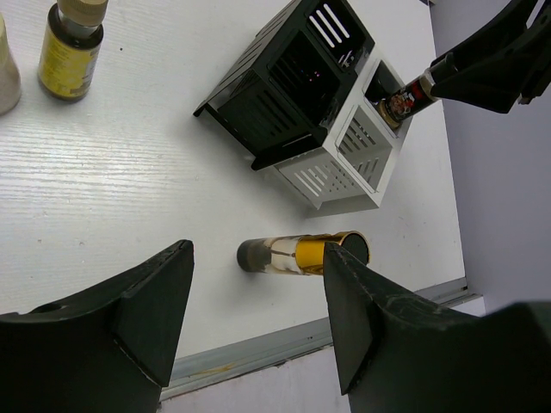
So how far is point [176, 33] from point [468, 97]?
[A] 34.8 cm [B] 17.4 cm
A
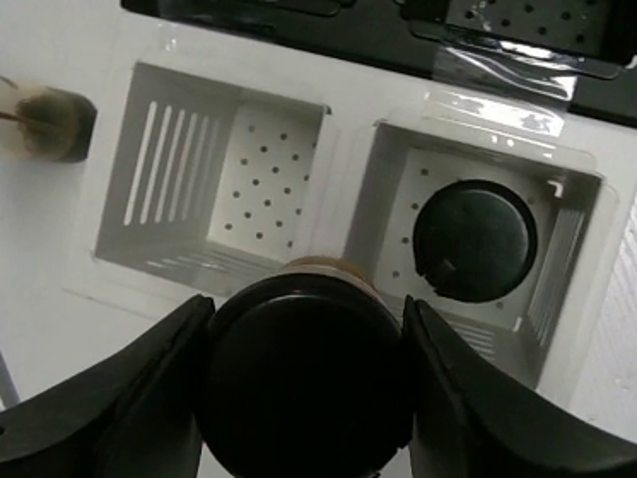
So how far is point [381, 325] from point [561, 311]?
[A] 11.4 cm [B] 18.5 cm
A
